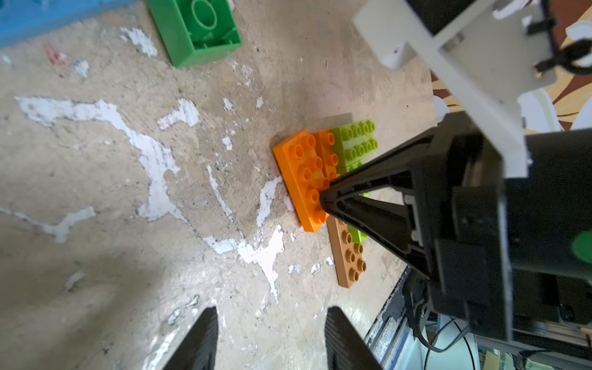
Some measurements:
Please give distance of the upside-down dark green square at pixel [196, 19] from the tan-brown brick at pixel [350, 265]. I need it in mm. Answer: 202
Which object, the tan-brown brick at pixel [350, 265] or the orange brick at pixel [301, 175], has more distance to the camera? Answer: tan-brown brick
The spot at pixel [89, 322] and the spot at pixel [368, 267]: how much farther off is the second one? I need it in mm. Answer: 188
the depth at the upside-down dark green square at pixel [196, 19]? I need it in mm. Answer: 109
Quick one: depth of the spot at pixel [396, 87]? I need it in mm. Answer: 383
